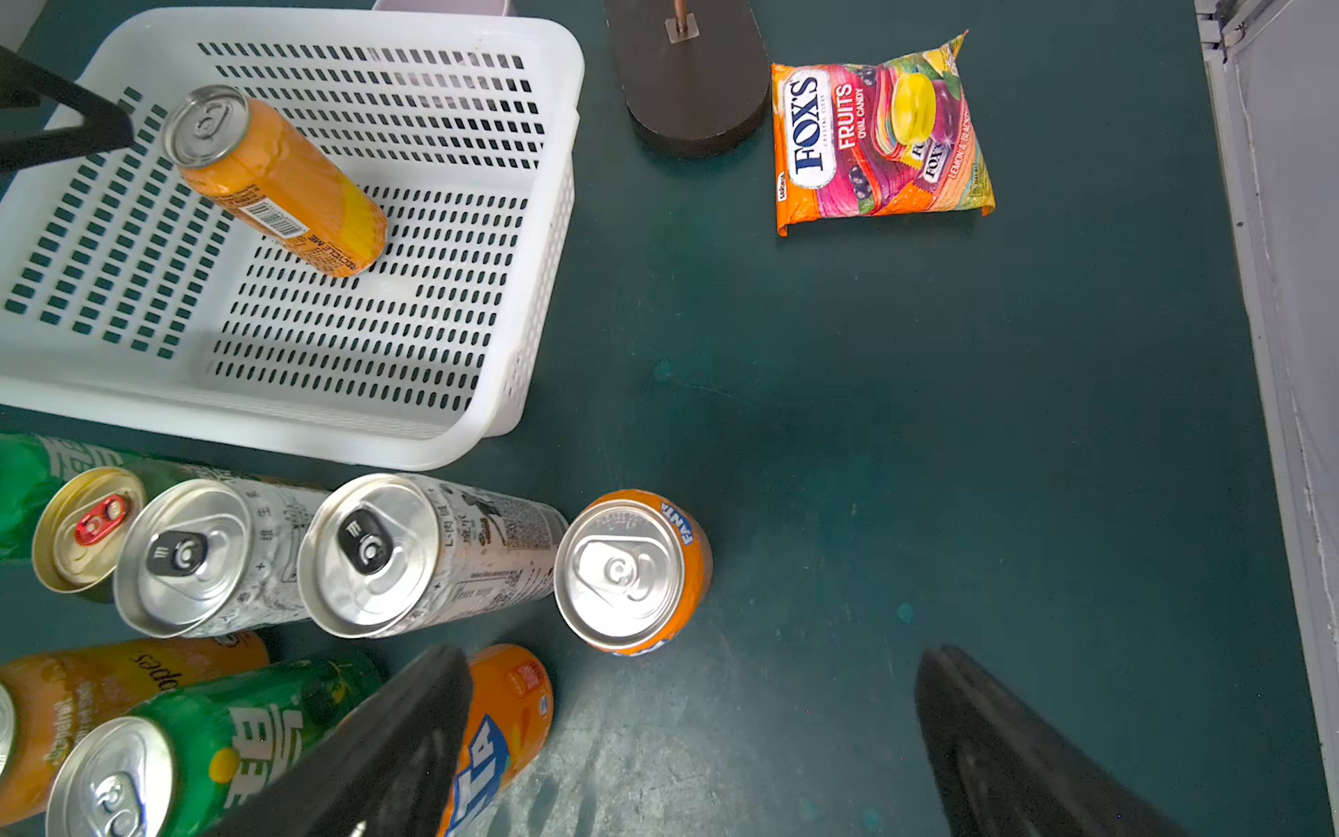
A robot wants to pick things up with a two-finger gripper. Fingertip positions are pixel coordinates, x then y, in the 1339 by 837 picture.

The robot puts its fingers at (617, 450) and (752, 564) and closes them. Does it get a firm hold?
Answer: No

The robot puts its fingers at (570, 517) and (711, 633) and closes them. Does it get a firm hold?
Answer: Yes

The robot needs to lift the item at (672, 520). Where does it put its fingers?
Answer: [[634, 474], [637, 675]]

